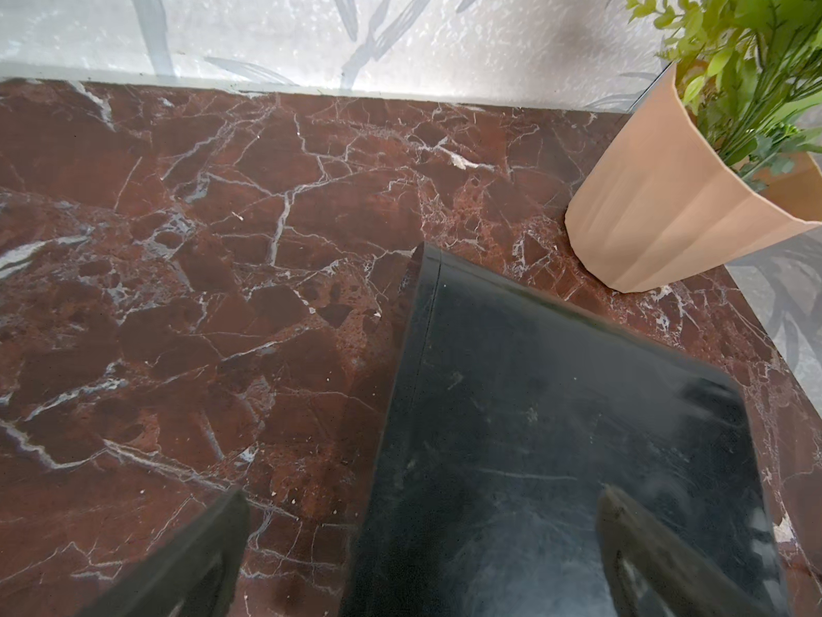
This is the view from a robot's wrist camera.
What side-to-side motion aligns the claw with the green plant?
The left/right displacement of the green plant relative to the tool tip is 28.8 cm right.
